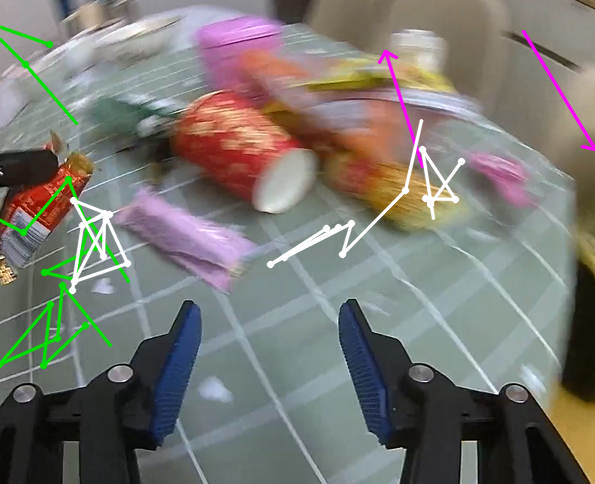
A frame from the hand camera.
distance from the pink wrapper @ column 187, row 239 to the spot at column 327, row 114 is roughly 4.7 in
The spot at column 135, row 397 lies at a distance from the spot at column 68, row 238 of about 8.7 in.
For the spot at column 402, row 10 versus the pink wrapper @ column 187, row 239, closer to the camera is the pink wrapper @ column 187, row 239.
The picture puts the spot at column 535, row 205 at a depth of 9.2 in.
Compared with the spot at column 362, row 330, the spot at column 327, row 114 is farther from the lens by 4.3 in.
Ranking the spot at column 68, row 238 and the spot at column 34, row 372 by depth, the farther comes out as the spot at column 68, row 238.
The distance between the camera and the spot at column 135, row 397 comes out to 2.7 in.
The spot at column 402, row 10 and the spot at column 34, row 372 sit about 42.9 in from each other.
